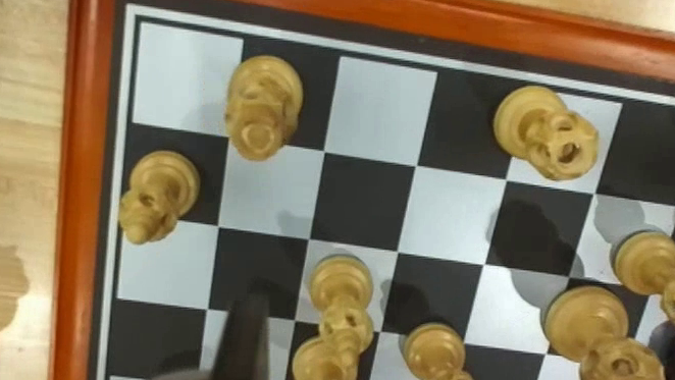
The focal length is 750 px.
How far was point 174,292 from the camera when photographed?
13.02 inches

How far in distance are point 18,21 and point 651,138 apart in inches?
10.61

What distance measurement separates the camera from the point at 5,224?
0.341 meters

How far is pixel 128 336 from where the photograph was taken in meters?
0.336

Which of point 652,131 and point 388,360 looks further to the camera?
point 388,360

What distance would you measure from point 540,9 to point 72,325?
24.6 centimetres

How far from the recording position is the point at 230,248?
0.326 metres

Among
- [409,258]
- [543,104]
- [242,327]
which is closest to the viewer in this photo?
[242,327]

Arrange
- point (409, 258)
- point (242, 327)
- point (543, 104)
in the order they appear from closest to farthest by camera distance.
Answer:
point (242, 327) < point (543, 104) < point (409, 258)

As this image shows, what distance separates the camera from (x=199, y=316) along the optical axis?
1.096 ft

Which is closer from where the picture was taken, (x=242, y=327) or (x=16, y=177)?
(x=242, y=327)

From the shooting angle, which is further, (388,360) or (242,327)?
(388,360)

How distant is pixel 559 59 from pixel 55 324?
0.817 ft

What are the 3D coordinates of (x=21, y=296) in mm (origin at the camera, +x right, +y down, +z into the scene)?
(-149, 51, 350)

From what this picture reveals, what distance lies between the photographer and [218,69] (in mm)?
306

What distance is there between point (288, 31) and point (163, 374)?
0.534 feet

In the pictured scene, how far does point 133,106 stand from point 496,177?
0.507ft

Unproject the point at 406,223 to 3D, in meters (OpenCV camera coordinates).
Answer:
(0.030, 0.015, 0.325)

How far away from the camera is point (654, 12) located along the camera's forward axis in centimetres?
32.6

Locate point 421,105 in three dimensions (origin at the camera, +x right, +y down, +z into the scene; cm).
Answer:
(3.5, -3.5, 31.2)

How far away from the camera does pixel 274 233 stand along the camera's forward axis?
1.065ft

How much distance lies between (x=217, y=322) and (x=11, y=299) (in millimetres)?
101

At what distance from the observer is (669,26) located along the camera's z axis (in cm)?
32.8
